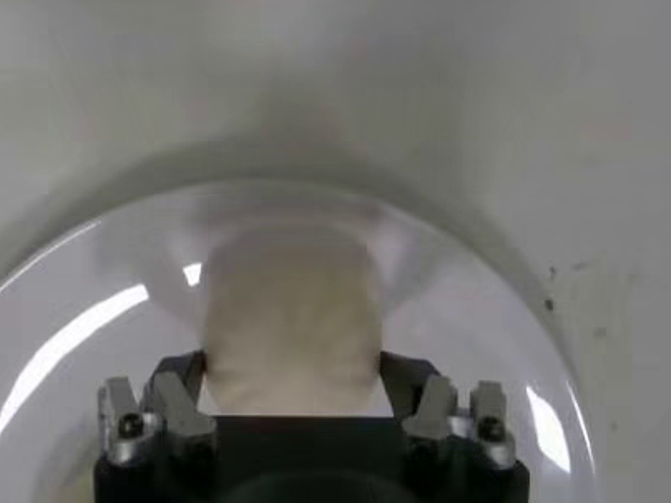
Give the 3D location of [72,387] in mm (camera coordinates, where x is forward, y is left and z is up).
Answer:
(228, 116, -60)

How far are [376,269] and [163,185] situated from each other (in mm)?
104

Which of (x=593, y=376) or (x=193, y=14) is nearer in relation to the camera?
(x=193, y=14)

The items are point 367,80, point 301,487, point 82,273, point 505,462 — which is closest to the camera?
point 301,487

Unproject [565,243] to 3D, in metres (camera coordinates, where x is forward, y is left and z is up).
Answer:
(0.287, -0.113, 0.004)

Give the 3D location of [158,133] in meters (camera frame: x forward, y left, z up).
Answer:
(0.238, 0.081, 0.054)

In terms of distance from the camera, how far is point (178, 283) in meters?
0.234

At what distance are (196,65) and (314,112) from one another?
59 mm

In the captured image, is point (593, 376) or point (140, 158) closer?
point (140, 158)

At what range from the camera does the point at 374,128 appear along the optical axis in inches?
10.31

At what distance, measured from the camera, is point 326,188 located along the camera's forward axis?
0.802ft

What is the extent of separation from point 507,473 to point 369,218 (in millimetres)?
125

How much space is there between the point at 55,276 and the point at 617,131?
0.915 feet

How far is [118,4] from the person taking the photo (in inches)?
9.11

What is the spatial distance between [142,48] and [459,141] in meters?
0.156

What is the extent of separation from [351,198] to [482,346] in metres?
0.097

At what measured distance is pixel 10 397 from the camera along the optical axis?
219mm

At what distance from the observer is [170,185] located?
0.789ft

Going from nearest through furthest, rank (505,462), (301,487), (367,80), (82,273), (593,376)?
(301,487)
(505,462)
(82,273)
(367,80)
(593,376)

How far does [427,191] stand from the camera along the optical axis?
10.59 inches

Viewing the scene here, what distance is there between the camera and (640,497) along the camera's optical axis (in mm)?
300

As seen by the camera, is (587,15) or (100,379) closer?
(100,379)

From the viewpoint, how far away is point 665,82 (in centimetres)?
29.7
